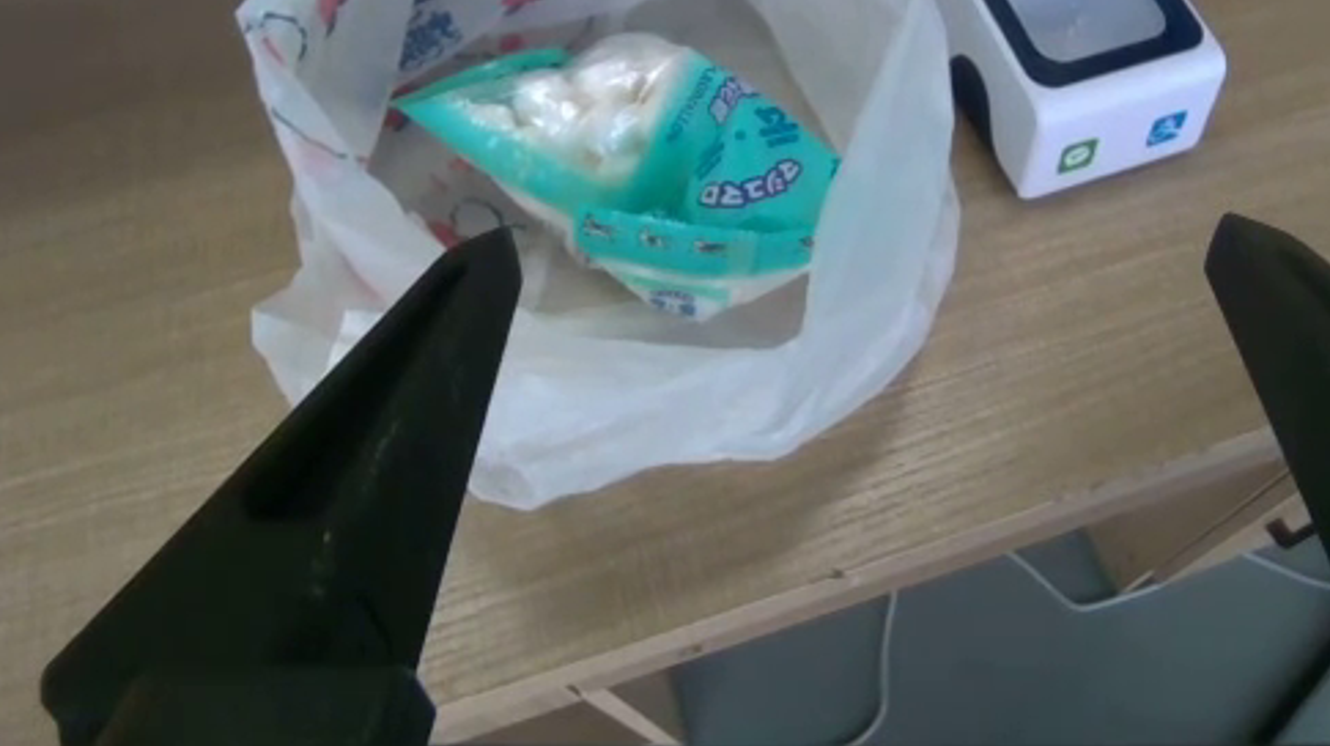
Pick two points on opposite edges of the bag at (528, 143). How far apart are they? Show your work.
True size ≈ 22.8 cm
Opposite edges: (286, 154), (949, 126)
Apparent size = sqrt((949 - 286)^2 + (154 - 126)^2) = 664 px
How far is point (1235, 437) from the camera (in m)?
0.344
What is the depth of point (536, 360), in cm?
25.0
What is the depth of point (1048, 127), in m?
0.359
